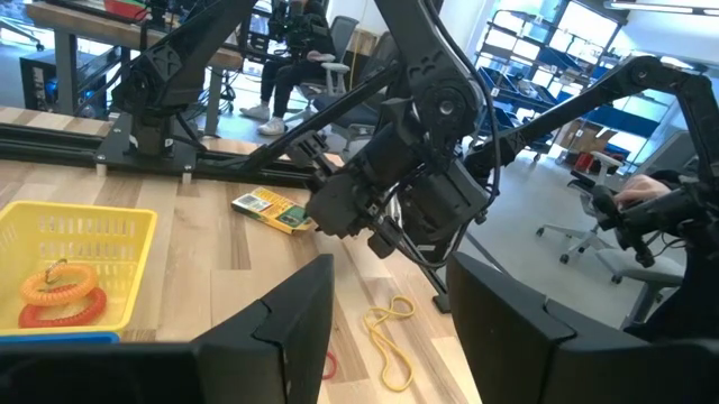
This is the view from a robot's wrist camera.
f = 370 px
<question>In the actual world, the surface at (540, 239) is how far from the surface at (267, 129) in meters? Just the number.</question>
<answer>2.42</answer>
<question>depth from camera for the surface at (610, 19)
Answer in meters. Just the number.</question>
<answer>4.38</answer>
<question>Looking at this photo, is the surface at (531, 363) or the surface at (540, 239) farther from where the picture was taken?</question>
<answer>surface at (540, 239)</answer>
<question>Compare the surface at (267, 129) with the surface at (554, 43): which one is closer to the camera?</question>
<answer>surface at (267, 129)</answer>
